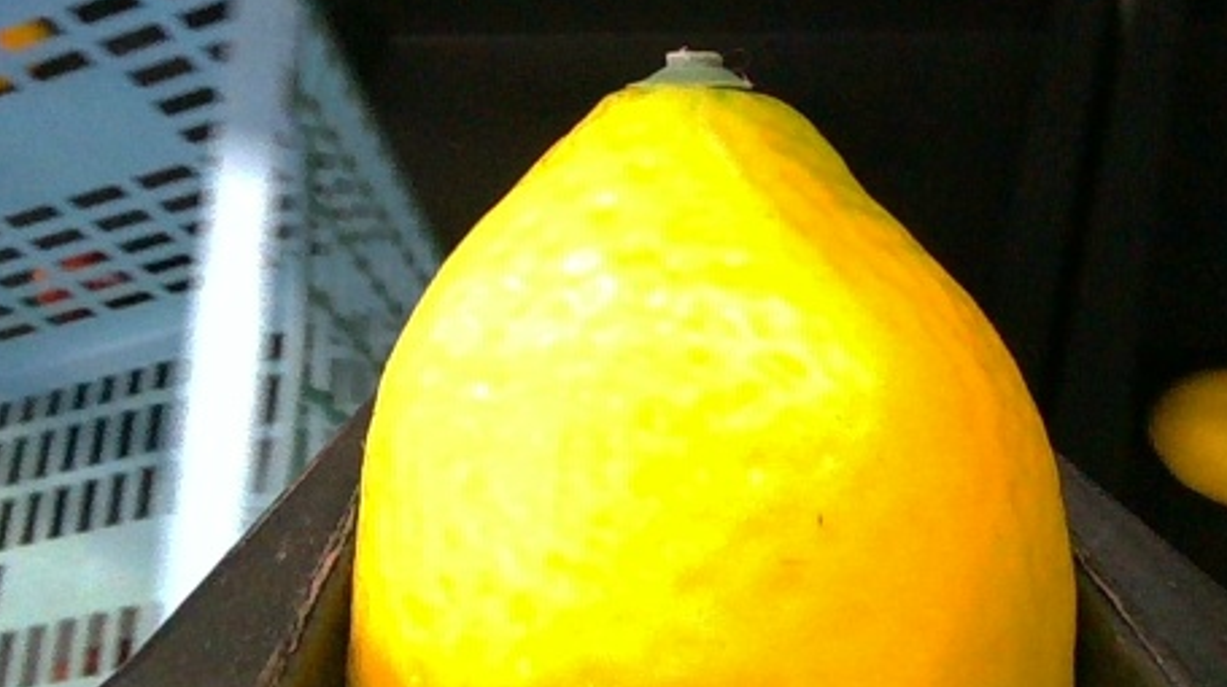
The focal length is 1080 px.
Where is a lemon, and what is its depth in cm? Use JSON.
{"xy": [713, 540], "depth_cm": 6.2}
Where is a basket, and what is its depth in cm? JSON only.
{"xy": [76, 273], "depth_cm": 44.5}
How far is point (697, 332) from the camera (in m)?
0.066
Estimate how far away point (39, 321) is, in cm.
46.4
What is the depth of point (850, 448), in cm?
6.4
